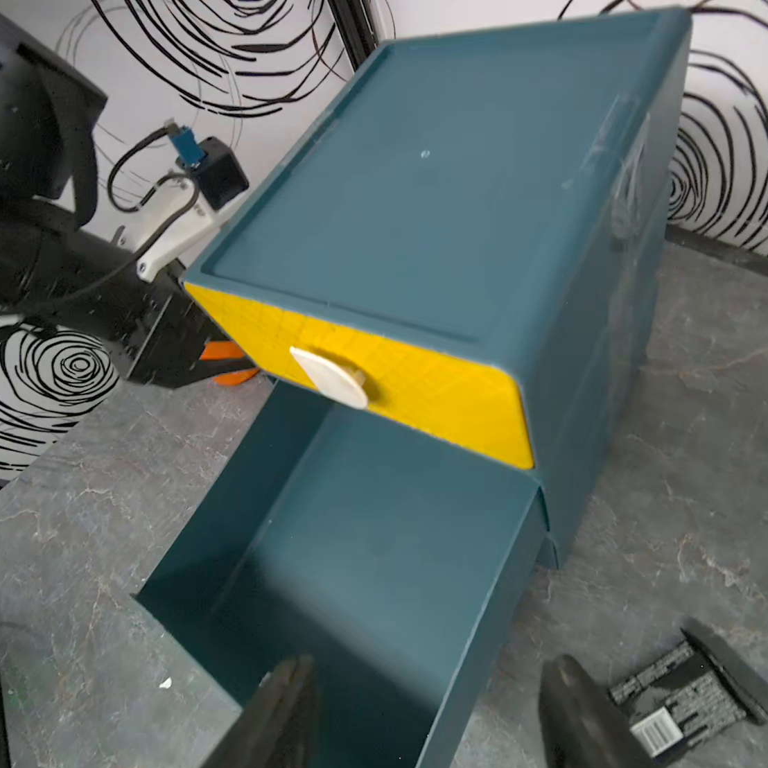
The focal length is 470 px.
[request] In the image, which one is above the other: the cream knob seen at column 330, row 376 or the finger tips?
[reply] The cream knob seen at column 330, row 376
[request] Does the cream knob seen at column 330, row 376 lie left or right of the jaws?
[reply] Left
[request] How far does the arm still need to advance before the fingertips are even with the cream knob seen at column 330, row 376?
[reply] ~13.1 centimeters
